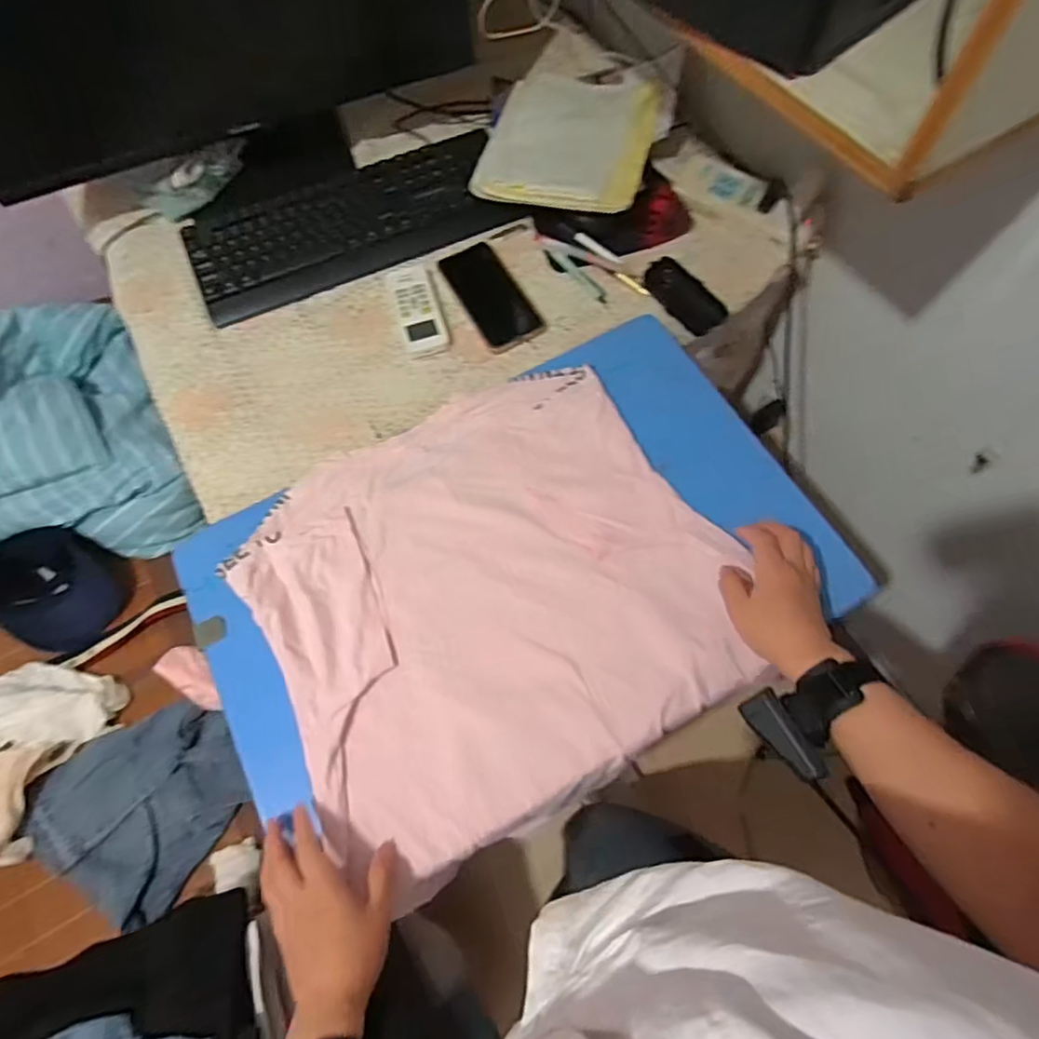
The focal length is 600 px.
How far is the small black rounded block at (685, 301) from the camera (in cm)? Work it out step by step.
Edge pixels: (650, 264), (716, 328)
Actual span parallel to the image plane ≈ 11.2 cm
Apparent span = √((716 − 650)² + (328 − 264)²) = 92 px
Depth = focal length × actual span / apparent span = 600 × 11.2 / 92 = 73.0 cm
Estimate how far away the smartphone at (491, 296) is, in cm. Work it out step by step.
Edge pixels: (462, 250), (521, 343)
Actual span parallel to the image plane ≈ 13.6 cm
Apparent span = √((521 − 462)² + (343 − 250)²) = 110 px
Depth = focal length × actual span / apparent span = 600 × 13.6 / 110 = 74.2 cm
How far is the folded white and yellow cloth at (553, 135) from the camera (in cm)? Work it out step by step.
Edge pixels: (486, 142), (653, 142)
Actual span parallel to the image plane ≈ 21.7 cm
Apparent span = 653 − 486 = 167 px
Depth = focal length × actual span / apparent span = 600 × 21.7 / 167 = 78.0 cm
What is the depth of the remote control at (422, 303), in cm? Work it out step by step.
Edge pixels: (406, 266), (433, 353)
Actual span parallel to the image plane ≈ 11.3 cm
Apparent span = √((433 − 406)² + (353 − 266)²) = 91 px
Depth = focal length × actual span / apparent span = 600 × 11.3 / 91 = 74.5 cm
